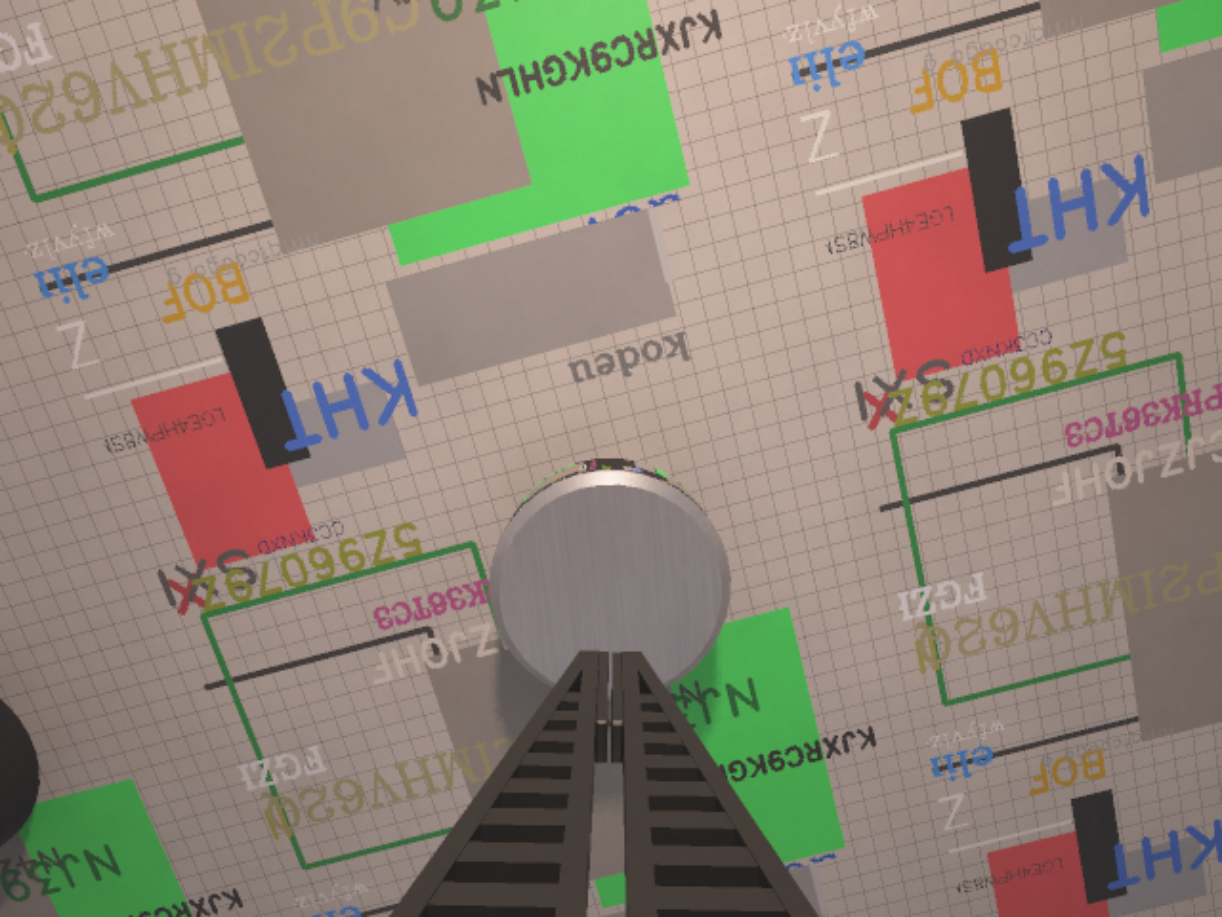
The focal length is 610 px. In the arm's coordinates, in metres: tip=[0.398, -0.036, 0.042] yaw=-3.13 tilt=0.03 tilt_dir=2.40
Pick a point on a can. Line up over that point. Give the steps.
Can: pixel (610, 572)
Going straight down, the gripper lands at: (606, 553)
Gap right in the image ~ 0.001 m
Gap up in the image ~ -0.007 m
Image right, in the arm's axes = (cos(yaw), sin(yaw)) = (cos(-3.13), sin(-3.13)) = (-1.000, -0.012)
Image up, in the arm's axes = (-sin(yaw), cos(yaw)) = (0.012, -1.000)
Move = gap right * image right + gap up * image up = 0.001 * (-1.000, -0.012) + (-0.007) * (0.012, -1.000) = (-0.001, 0.007) m
Goal = tip + move = (0.398, -0.036) + (-0.001, 0.007) = (0.397, -0.029) m
Length of the move = sqrt((-0.001)**2 + 0.007**2) = 0.007 m
Lined up before the move (within 0.02 m)? 0.007 < 0.02, so yes
